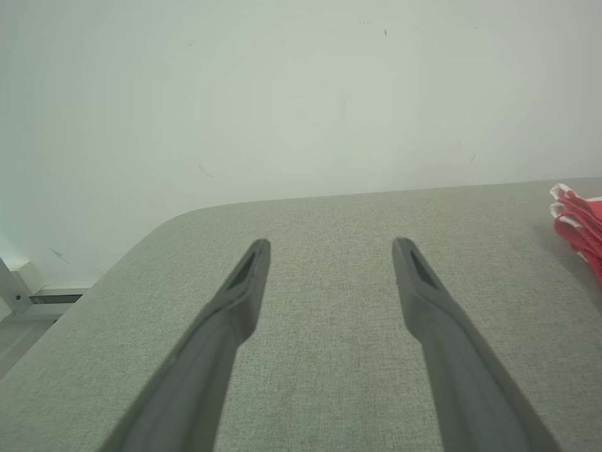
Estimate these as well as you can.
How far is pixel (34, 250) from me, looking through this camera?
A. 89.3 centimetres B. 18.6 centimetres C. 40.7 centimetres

A.

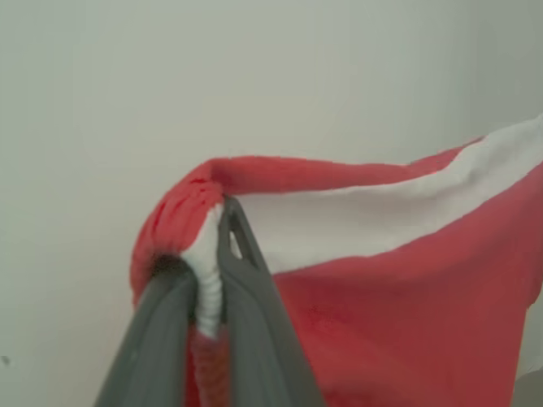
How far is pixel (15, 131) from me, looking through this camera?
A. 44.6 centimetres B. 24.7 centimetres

B.

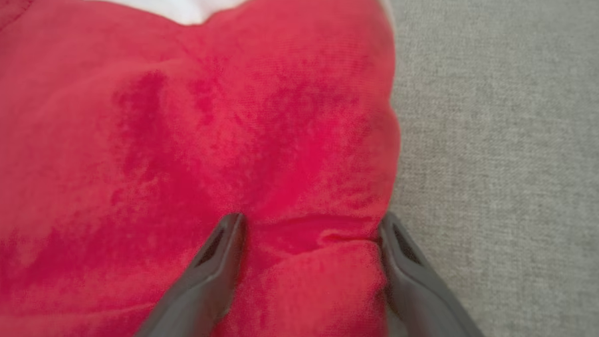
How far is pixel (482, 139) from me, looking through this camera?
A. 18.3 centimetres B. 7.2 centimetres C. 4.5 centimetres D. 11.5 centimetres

D.

